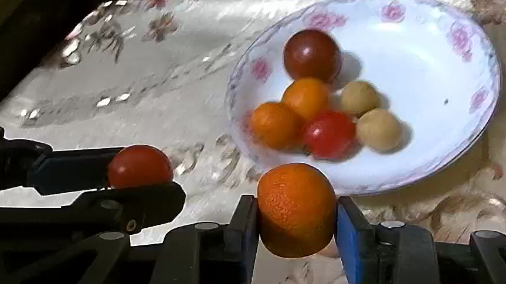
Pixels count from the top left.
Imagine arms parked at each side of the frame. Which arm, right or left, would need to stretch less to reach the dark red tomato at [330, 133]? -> Right.
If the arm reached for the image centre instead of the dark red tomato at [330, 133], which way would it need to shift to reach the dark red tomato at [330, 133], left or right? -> Right.
